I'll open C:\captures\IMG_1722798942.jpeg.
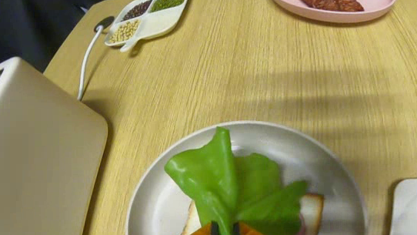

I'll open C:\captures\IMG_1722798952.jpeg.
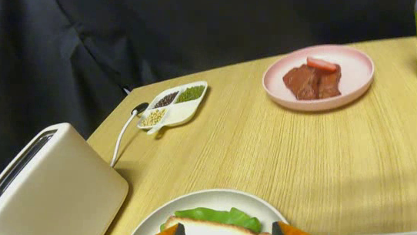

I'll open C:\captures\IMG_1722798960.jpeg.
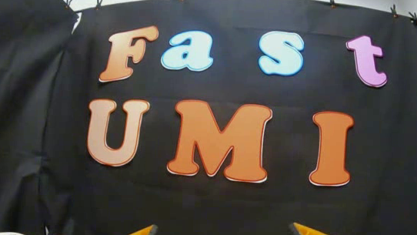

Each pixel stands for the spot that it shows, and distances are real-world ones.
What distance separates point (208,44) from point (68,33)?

~98.9 cm

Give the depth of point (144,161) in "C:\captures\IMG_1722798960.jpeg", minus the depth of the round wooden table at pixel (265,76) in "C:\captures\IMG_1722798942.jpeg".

66.6 cm

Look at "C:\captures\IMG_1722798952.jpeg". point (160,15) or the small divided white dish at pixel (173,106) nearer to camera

the small divided white dish at pixel (173,106)

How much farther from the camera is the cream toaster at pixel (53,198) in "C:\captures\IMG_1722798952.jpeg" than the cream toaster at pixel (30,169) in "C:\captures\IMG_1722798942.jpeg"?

7.3 cm

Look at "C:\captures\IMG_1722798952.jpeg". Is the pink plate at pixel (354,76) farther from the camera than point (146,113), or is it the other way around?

point (146,113)

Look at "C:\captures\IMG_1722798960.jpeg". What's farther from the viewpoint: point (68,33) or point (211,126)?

point (68,33)

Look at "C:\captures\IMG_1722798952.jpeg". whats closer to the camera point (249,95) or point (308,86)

point (308,86)

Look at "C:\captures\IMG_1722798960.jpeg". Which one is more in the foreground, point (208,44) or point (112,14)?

point (208,44)

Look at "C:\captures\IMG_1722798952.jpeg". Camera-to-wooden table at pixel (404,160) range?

~21.8 cm

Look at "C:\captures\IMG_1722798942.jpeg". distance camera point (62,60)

~49.5 cm

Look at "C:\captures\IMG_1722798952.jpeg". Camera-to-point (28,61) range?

~84.7 cm

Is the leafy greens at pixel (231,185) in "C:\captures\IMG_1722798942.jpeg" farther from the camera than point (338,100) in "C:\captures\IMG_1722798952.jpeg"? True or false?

false

